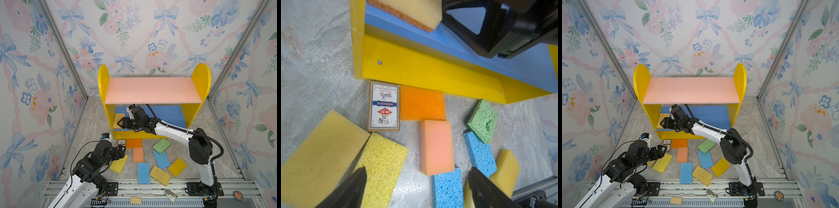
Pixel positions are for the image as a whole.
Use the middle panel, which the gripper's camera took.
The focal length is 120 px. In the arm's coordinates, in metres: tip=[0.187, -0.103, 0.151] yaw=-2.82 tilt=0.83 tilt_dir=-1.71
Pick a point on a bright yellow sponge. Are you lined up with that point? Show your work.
Bright yellow sponge: at (383, 158)
Where the gripper would land if lowered vertically: (384, 155)
Offset right in the picture ≈ -0.002 m
Offset up in the picture ≈ -0.005 m
Picture right, in the arm's axes = (cos(yaw), sin(yaw)) = (cos(-2.82), sin(-2.82)) = (-0.949, -0.316)
Picture up, in the arm's axes = (-sin(yaw), cos(yaw)) = (0.316, -0.949)
Move = offset right × picture right + offset up × picture up = -0.002 × (-0.949, -0.316) + (-0.005) × (0.316, -0.949) = (0.000, 0.005) m
Target = tip + move = (0.187, -0.103) + (0.000, 0.005) = (0.187, -0.098) m
Distance to move = √(0.000² + 0.005²) = 0.005 m
Lined up (within 0.02 m)? 0.005 < 0.02, so yes
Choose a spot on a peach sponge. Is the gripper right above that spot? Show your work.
Peach sponge: at (436, 145)
Where the gripper would land if lowered vertically: (384, 155)
Offset right in the picture ≈ 0.104 m
Offset up in the picture ≈ 0.013 m
Picture right, in the arm's axes = (cos(yaw), sin(yaw)) = (cos(-2.82), sin(-2.82)) = (-0.949, -0.316)
Picture up, in the arm's axes = (-sin(yaw), cos(yaw)) = (0.316, -0.949)
Move = offset right × picture right + offset up × picture up = 0.104 × (-0.949, -0.316) + 0.013 × (0.316, -0.949) = (-0.095, -0.045) m
Target = tip + move = (0.187, -0.103) + (-0.095, -0.045) = (0.092, -0.148) m
Distance to move = √((-0.095)² + (-0.045)²) = 0.105 m
Lined up (within 0.02 m)? 0.105 ≥ 0.02, so no
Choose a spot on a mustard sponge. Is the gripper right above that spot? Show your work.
Mustard sponge: at (313, 154)
Where the gripper would land if lowered vertically: (384, 155)
Offset right in the picture ≈ -0.098 m
Offset up in the picture ≈ 0.006 m
Picture right, in the arm's axes = (cos(yaw), sin(yaw)) = (cos(-2.82), sin(-2.82)) = (-0.949, -0.316)
Picture up, in the arm's axes = (-sin(yaw), cos(yaw)) = (0.316, -0.949)
Move = offset right × picture right + offset up × picture up = -0.098 × (-0.949, -0.316) + 0.006 × (0.316, -0.949) = (0.095, 0.025) m
Target = tip + move = (0.187, -0.103) + (0.095, 0.025) = (0.282, -0.078) m
Distance to move = √(0.095² + 0.025²) = 0.098 m
Lined up (within 0.02 m)? 0.098 ≥ 0.02, so no
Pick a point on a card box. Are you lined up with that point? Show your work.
Card box: at (384, 106)
Where the gripper would land if lowered vertically: (384, 155)
Offset right in the picture ≈ -0.007 m
Offset up in the picture ≈ 0.081 m
Picture right, in the arm's axes = (cos(yaw), sin(yaw)) = (cos(-2.82), sin(-2.82)) = (-0.949, -0.316)
Picture up, in the arm's axes = (-sin(yaw), cos(yaw)) = (0.316, -0.949)
Move = offset right × picture right + offset up × picture up = -0.007 × (-0.949, -0.316) + 0.081 × (0.316, -0.949) = (0.032, -0.075) m
Target = tip + move = (0.187, -0.103) + (0.032, -0.075) = (0.219, -0.178) m
Distance to move = √(0.032² + (-0.075)²) = 0.082 m
Lined up (within 0.02 m)? 0.082 ≥ 0.02, so no
